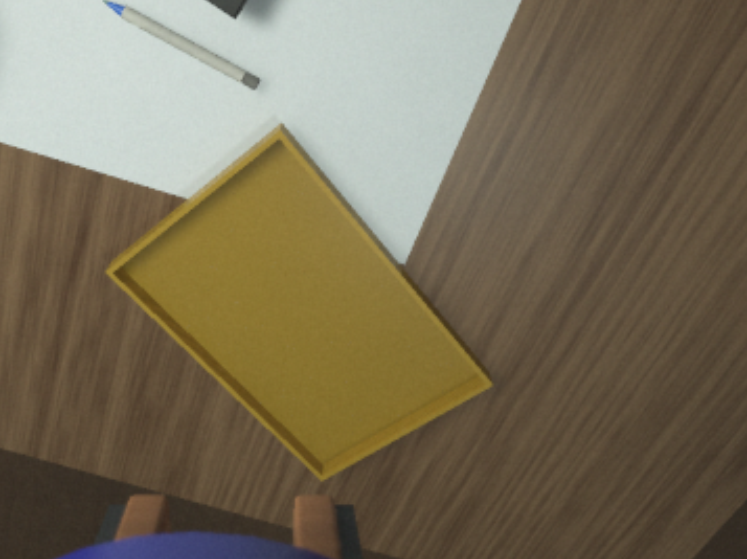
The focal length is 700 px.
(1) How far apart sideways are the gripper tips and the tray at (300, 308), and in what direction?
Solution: Right by 2.6 centimetres.
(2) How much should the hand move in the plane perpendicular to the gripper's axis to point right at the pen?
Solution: Left by 4.5 centimetres; up by 11.3 centimetres.
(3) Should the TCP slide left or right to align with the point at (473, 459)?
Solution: Right.
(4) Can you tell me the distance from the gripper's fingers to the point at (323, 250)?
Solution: 33.5 centimetres.
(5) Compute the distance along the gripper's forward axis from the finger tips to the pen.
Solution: 30.4 centimetres.
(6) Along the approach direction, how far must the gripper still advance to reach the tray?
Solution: 34.3 centimetres.
